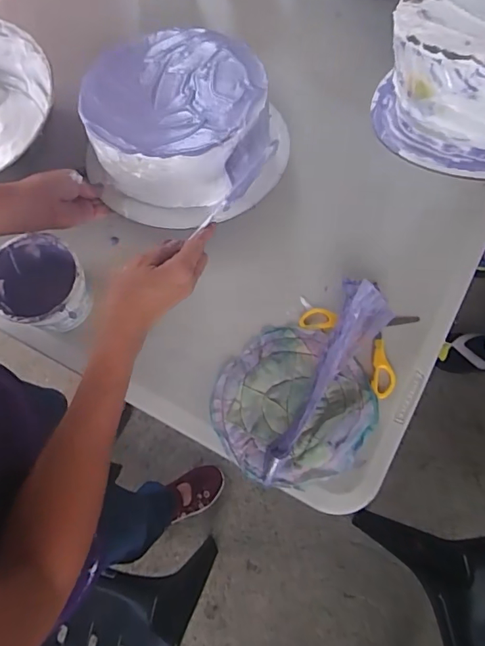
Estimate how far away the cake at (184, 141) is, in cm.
51.7
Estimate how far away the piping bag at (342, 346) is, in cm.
47.9
